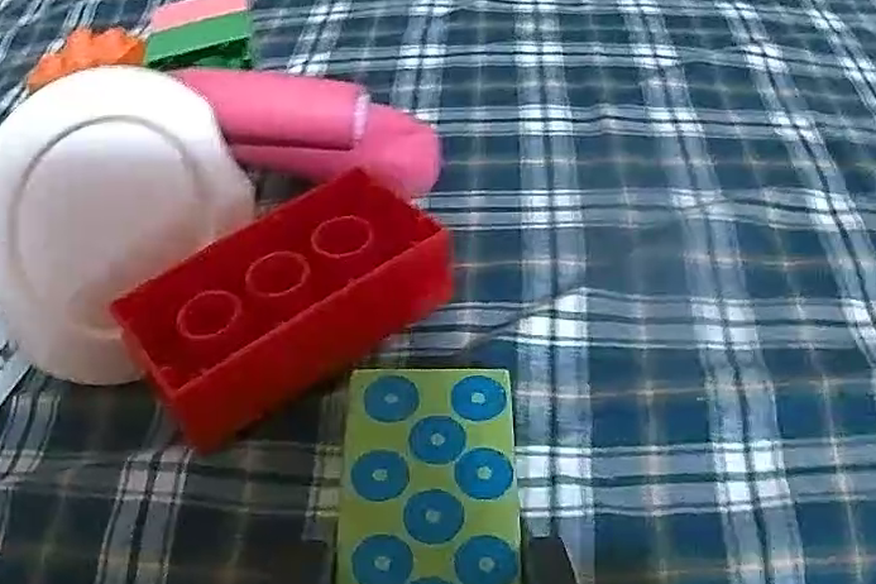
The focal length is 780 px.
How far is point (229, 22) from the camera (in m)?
0.21
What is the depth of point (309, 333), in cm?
14.5
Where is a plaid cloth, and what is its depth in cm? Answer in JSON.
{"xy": [810, 255], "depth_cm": 17.5}
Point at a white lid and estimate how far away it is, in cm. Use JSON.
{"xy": [103, 228], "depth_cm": 14.7}
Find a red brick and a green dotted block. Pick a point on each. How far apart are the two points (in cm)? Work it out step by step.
Red brick: pixel (279, 304), depth: about 14.6 cm
Green dotted block: pixel (427, 546), depth: about 11.6 cm
Gap in the image plane: about 4.8 cm
Depth gap = 14.6 - 11.6 = 3.0 cm
Total distance = sqrt(gap in the image plane^2 + depth gap^2) = sqrt(4.8^2 + 3.0^2) = 5.7 cm
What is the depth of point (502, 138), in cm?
21.0
